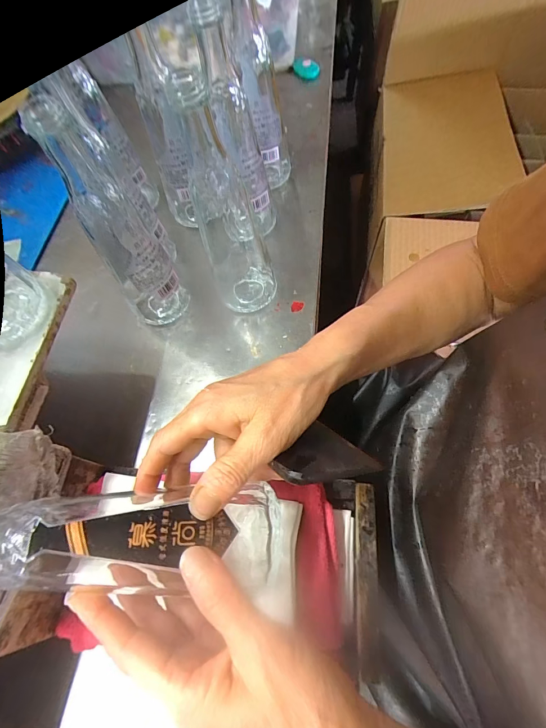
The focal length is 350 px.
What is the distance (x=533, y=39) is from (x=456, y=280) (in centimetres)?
70.1

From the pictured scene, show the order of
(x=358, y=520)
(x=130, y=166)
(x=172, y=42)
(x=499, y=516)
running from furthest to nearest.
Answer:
(x=172, y=42) → (x=130, y=166) → (x=358, y=520) → (x=499, y=516)

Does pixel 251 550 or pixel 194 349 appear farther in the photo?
pixel 194 349

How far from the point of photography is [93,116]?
0.363 metres

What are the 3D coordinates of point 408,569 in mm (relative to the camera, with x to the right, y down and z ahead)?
(102, 155, 265)

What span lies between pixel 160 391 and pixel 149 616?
0.693ft

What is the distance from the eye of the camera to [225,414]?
0.207m

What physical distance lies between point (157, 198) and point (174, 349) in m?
0.226

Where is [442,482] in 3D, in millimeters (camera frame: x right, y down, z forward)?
(128, 89, 266)

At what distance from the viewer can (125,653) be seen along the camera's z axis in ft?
0.546

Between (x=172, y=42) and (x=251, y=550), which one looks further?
(x=172, y=42)

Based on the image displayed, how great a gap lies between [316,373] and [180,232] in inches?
13.14

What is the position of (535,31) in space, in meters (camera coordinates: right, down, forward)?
(0.465, -0.590, 0.625)

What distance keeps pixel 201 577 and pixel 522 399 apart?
19.6cm

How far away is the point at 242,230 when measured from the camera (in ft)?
1.332

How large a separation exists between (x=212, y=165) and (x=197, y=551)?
34.4cm

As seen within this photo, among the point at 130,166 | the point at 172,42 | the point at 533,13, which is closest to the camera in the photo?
the point at 130,166

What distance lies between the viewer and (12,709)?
0.291 metres

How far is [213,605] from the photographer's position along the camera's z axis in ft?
0.547

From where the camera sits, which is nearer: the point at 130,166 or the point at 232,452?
the point at 232,452

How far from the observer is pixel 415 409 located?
0.299 m

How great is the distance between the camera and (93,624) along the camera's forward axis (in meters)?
0.176

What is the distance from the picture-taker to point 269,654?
0.154 meters
